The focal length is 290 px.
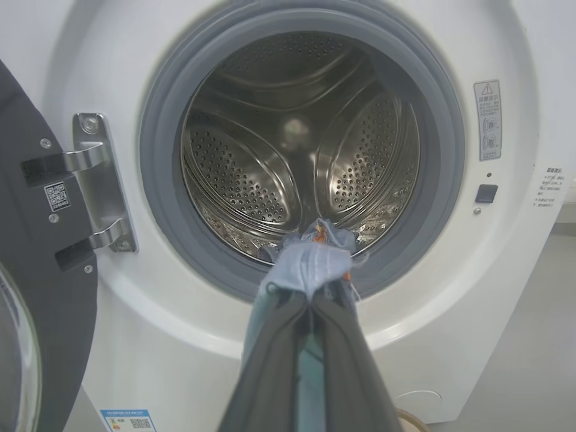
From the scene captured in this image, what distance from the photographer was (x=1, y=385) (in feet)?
0.560

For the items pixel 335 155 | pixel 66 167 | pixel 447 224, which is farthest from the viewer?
pixel 335 155

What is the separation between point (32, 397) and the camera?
0.510 feet

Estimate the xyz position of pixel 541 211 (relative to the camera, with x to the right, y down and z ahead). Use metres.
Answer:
(0.291, -0.006, 0.304)

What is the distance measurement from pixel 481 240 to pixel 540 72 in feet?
0.611

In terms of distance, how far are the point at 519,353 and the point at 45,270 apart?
3.021ft

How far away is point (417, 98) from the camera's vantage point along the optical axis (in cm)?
28.0

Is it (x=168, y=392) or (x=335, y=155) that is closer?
(x=168, y=392)

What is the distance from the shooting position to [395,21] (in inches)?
9.61

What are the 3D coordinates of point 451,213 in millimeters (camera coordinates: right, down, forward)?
(191, -3, 325)

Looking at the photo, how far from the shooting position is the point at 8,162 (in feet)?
0.670

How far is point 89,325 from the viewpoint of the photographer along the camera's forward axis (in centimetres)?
27.4

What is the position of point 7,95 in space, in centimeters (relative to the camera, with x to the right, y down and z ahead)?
(-18.0, -7.8, 19.9)

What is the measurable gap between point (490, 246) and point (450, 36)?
236 millimetres

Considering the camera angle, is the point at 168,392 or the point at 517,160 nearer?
the point at 517,160

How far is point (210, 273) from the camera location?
1.136 feet

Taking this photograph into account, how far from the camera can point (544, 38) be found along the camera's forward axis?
233 millimetres

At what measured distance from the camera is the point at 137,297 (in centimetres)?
34.6

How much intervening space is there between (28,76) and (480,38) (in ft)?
1.243

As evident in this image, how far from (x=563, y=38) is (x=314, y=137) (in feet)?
1.451

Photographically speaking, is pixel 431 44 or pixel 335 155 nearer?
pixel 431 44

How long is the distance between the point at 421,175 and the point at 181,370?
15.49 inches

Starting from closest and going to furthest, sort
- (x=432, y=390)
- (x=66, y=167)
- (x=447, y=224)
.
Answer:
(x=66, y=167) → (x=447, y=224) → (x=432, y=390)
